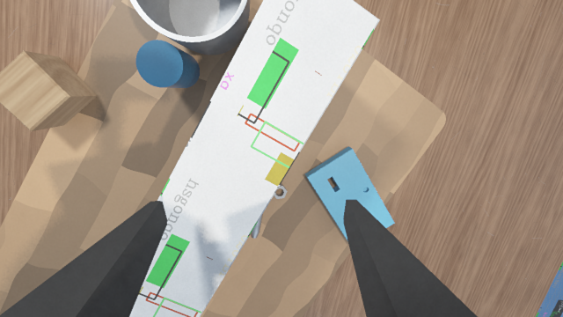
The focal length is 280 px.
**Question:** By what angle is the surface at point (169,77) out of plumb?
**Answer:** 90°

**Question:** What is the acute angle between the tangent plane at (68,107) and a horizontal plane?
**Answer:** 90°

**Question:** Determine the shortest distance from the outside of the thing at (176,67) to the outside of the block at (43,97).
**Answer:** 61 millimeters

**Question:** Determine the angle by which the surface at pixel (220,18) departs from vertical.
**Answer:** 90°

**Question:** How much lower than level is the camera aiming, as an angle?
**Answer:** 75°

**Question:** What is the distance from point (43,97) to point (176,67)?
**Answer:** 105 millimeters

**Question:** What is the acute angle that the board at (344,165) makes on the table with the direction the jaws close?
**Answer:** 58°

